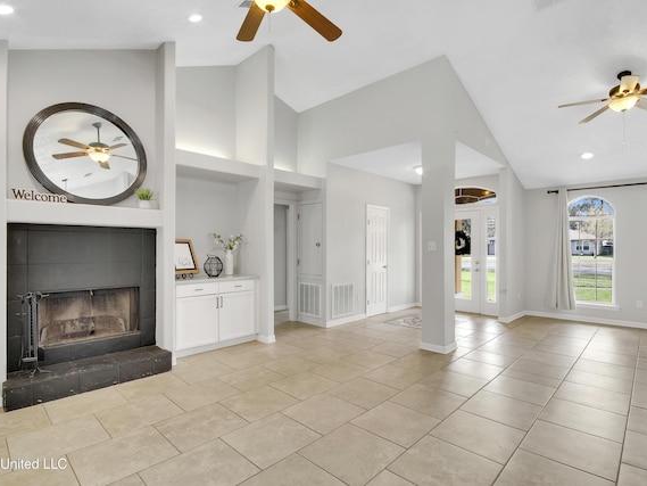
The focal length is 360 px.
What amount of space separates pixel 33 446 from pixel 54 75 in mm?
3258

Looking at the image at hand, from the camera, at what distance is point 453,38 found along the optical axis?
4.09 meters

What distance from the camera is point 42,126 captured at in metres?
3.44

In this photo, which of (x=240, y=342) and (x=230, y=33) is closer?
(x=230, y=33)

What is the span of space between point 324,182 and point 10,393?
14.5ft

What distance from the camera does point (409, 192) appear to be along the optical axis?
7.61m

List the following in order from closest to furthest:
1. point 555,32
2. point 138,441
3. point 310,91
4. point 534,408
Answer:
point 138,441
point 534,408
point 555,32
point 310,91

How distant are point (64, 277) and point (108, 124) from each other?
1.62m

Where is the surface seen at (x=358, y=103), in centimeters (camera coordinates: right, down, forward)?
(54, -212, 544)

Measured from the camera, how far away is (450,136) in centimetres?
444

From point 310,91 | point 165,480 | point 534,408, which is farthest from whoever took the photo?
point 310,91

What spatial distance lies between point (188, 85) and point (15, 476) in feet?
14.6

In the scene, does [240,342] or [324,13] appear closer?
[324,13]

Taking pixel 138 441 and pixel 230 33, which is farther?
pixel 230 33

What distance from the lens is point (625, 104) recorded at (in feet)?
12.3

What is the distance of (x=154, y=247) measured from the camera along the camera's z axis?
13.7 feet

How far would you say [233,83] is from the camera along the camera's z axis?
535 centimetres

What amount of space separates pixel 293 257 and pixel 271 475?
438cm

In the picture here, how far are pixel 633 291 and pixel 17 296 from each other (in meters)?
8.38

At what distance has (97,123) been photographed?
12.3ft

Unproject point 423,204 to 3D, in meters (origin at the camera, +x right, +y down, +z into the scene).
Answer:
(1.27, -0.49, 4.54)

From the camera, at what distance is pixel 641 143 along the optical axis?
501 centimetres

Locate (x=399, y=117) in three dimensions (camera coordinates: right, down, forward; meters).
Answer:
(1.04, -1.70, 4.88)
